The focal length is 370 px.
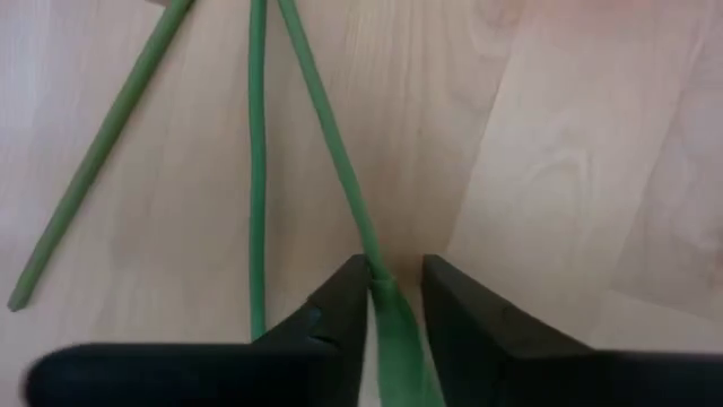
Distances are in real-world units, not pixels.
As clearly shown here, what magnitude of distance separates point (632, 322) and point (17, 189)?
19.8 cm

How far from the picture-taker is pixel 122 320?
12.2cm

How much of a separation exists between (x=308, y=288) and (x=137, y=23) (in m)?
0.098

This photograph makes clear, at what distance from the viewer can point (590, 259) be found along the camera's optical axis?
10.2 centimetres

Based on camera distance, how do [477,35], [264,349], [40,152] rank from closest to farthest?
1. [264,349]
2. [477,35]
3. [40,152]

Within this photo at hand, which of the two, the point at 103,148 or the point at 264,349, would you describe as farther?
the point at 103,148

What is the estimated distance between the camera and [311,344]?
57 millimetres

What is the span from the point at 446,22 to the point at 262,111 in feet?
0.192

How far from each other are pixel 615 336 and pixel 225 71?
0.138m

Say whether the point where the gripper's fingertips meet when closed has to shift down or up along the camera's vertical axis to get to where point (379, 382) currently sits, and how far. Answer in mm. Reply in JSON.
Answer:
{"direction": "down", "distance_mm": 35}

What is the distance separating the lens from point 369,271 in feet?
0.339

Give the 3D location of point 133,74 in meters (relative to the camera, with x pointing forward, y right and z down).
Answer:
(0.112, -0.071, -0.040)

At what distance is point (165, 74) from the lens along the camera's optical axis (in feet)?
0.369

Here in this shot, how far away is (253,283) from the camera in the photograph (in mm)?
112

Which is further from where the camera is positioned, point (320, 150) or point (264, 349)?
point (320, 150)

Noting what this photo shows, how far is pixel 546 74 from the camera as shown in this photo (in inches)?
3.89

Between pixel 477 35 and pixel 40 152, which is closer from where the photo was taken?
pixel 477 35

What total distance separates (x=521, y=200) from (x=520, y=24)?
0.048 m

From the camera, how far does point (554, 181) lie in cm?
10.1

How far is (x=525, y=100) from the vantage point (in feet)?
0.328

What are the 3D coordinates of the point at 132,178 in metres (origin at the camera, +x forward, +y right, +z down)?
(0.117, -0.075, -0.009)

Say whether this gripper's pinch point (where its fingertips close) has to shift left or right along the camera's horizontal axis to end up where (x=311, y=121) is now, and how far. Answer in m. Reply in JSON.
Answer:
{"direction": "left", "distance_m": 0.026}

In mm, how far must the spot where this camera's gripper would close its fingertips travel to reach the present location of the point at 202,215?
63

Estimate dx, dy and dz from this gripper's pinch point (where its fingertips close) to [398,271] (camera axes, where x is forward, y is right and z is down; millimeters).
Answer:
(-1, 0, 1)

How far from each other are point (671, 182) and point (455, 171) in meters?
0.057

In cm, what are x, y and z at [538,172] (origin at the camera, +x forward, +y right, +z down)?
(10.1, 4.9, -0.9)

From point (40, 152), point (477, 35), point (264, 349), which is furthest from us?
point (40, 152)
